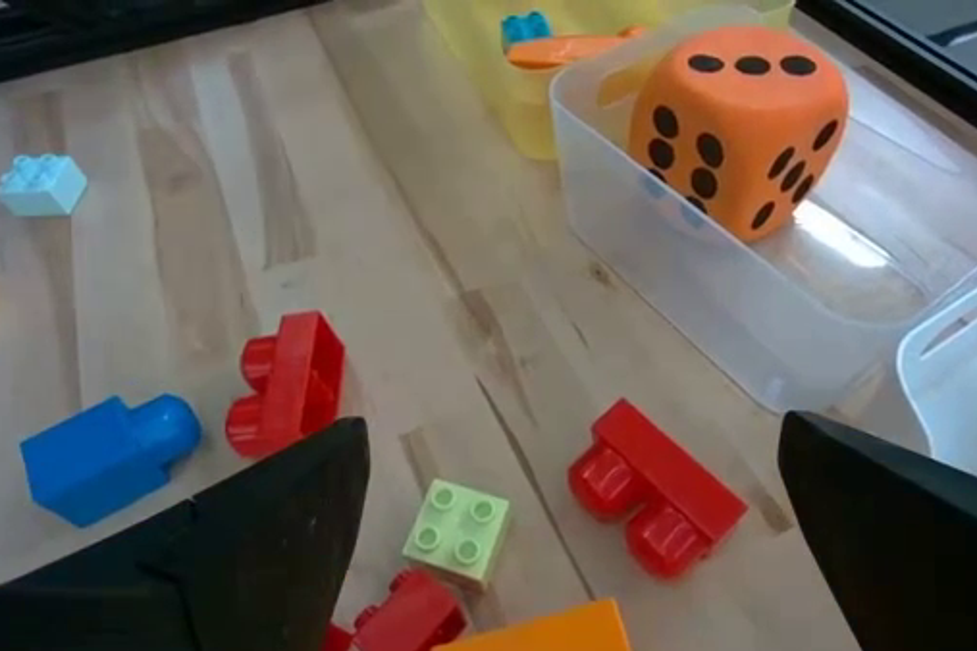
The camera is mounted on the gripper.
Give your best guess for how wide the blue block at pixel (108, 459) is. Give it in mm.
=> 43 mm.
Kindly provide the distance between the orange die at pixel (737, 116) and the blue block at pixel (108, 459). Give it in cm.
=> 29.9 cm.
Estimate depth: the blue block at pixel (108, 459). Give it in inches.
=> 9.6 in.
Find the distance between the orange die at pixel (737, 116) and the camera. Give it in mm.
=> 276 mm.
